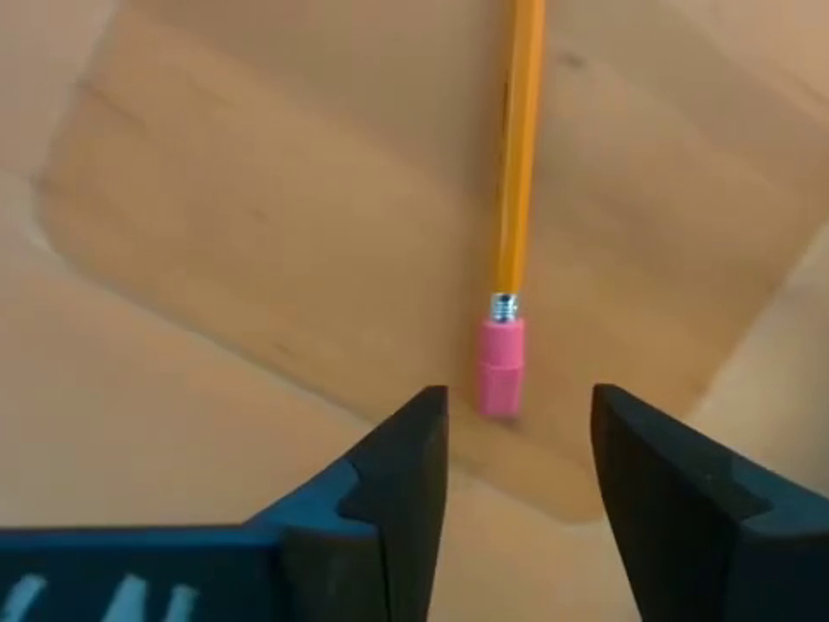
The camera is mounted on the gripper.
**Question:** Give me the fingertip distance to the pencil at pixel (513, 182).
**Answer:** ~0.053 metres.

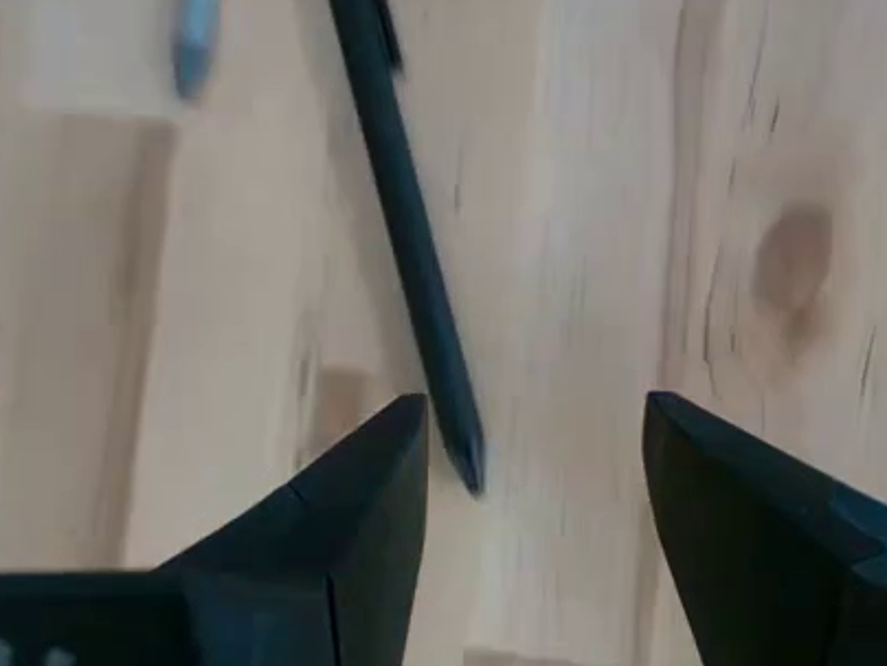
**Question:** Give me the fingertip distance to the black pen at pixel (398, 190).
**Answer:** ~0.081 metres.

